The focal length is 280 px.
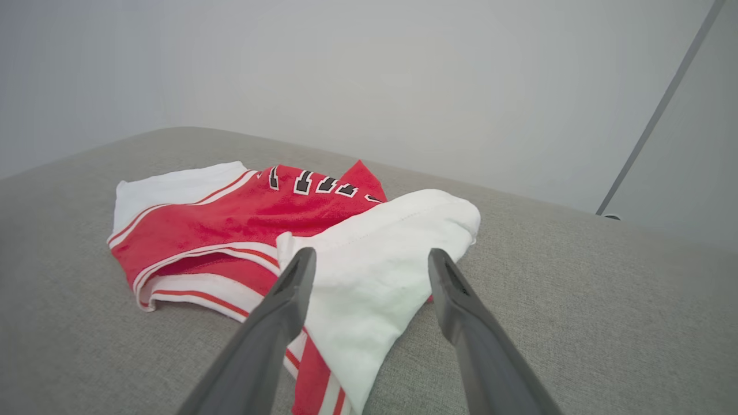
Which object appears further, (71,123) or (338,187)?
(71,123)

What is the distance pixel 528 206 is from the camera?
0.359 meters

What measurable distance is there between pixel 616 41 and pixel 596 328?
1.539ft

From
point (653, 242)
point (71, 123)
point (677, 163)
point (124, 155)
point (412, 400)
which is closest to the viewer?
point (412, 400)

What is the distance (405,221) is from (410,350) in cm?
8.6

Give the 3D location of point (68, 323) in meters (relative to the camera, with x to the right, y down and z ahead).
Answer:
(-0.216, 0.085, 0.195)

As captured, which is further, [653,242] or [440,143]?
[440,143]

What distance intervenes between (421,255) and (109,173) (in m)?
0.426

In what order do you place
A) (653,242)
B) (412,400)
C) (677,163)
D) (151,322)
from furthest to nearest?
1. (677,163)
2. (653,242)
3. (151,322)
4. (412,400)

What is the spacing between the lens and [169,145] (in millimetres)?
458

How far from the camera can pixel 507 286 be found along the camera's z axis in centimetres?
23.4

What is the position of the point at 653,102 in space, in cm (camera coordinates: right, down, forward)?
(47.2, -17.1, 44.4)

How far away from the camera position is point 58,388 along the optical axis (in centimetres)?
16.1

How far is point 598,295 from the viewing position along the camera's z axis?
0.236 meters

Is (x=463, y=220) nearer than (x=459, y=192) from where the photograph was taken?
Yes

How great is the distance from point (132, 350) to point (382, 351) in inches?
6.49

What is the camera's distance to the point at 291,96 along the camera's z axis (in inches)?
28.62

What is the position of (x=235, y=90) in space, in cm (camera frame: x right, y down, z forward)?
(-37.3, -32.9, 80.0)

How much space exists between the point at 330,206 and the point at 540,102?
1.647 ft

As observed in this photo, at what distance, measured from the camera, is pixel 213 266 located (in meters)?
0.199

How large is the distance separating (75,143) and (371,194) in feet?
3.676

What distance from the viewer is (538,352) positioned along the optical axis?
0.620 feet

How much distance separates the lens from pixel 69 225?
10.83 inches
